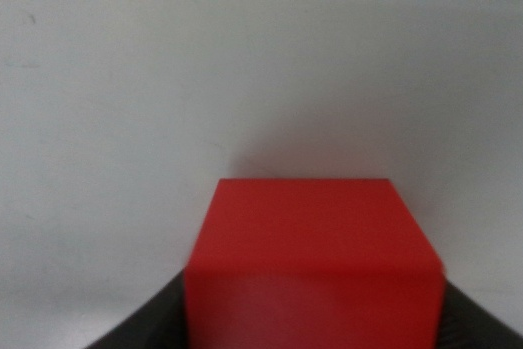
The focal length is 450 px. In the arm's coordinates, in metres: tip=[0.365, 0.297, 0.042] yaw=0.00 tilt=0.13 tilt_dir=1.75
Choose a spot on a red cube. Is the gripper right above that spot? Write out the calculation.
Red cube: at (311, 254)
Where the gripper would land: (301, 268)
Error right in the picture ≈ 0.001 m
Error up in the picture ≈ 0.024 m
Picture right, in the arm's axes = (cos(yaw), sin(yaw)) = (cos(0.00), sin(0.00)) = (1.000, 0.000)
Picture up, in the arm's axes = (-sin(yaw), cos(yaw)) = (0.000, 1.000)
Move = error right × picture right + error up × picture up = 0.001 × (1.000, 0.000) + 0.024 × (0.000, 1.000) = (0.001, 0.024) m
Target = tip + move = (0.365, 0.297) + (0.001, 0.024) = (0.366, 0.321) m
Distance to move = √(0.001² + 0.024²) = 0.024 m
Lined up (within 0.02 m)? 0.024 ≥ 0.02, so no
